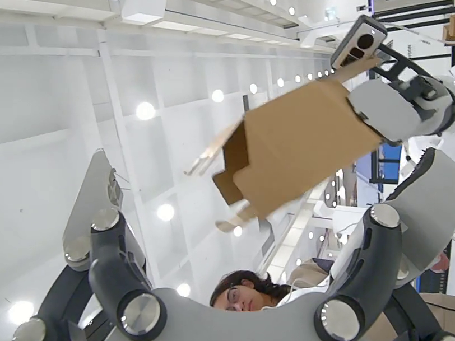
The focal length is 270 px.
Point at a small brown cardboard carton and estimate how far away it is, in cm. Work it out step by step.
Pixel: (289, 142)
Endpoints: (273, 99), (321, 181)
Size in pixels = √((321 − 273)² + (181 − 99)²) = 95 px
Actual size ≈ 7.5 cm
Depth = focal length × actual size / size in pixels = 270 × 7.5 / 95 = 21.3 cm
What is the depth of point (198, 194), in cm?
431.0
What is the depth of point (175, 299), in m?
0.063
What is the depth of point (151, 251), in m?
3.623
